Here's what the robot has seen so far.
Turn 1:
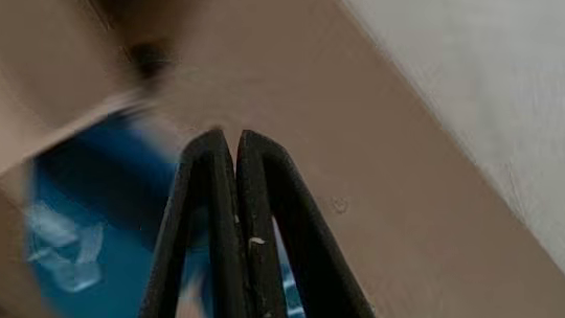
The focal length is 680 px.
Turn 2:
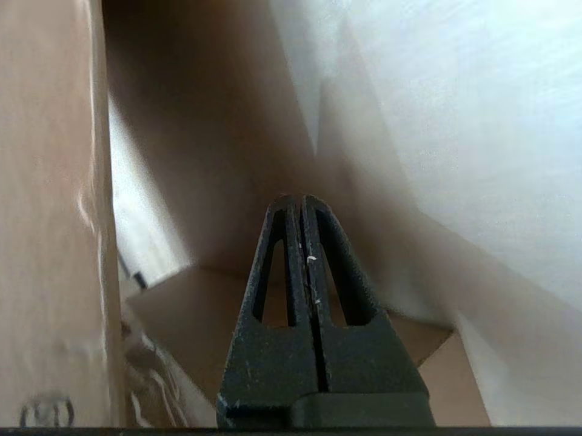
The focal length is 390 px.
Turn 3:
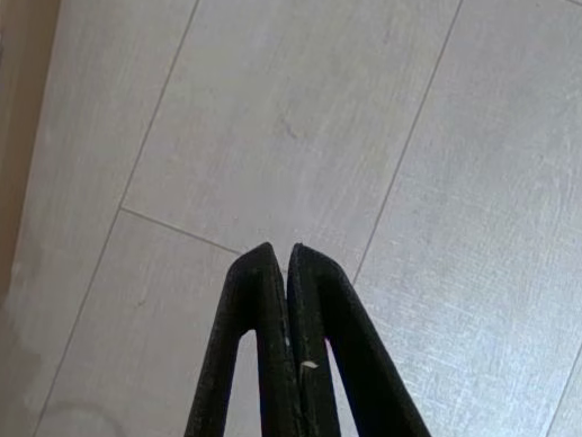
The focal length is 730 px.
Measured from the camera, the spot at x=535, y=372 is 67.9 cm away.
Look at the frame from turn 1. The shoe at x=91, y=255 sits 31.3 cm from the camera.
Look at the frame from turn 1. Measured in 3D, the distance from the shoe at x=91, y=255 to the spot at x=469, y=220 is 18.0 cm.
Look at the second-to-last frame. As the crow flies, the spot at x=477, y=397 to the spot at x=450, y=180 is 10.0 cm.
